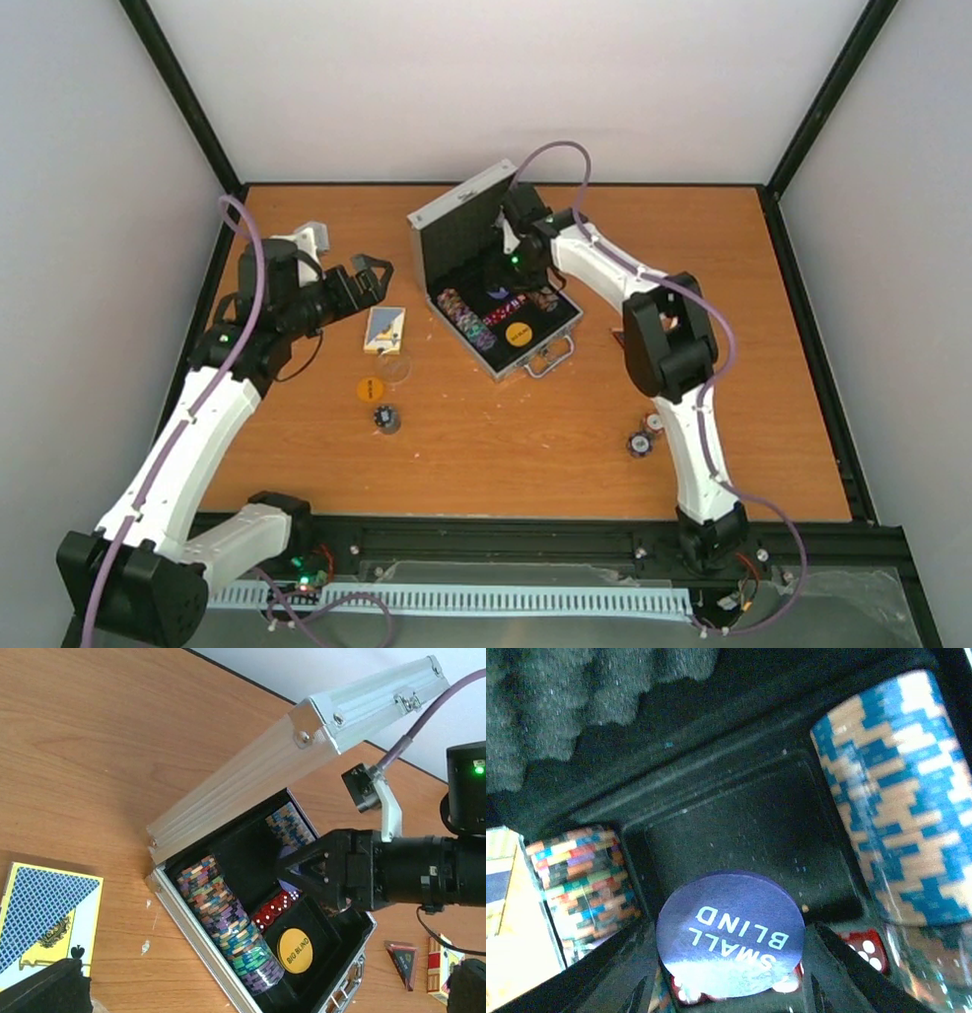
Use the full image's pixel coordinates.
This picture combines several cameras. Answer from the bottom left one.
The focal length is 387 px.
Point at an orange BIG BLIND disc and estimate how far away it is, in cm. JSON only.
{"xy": [296, 950], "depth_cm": 41.8}
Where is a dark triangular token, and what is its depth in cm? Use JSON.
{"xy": [403, 962], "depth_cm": 52.5}
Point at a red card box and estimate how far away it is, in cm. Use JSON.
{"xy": [443, 967], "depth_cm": 55.2}
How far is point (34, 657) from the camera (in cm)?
36.8
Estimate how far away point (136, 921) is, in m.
0.34
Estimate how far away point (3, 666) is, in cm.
34.6
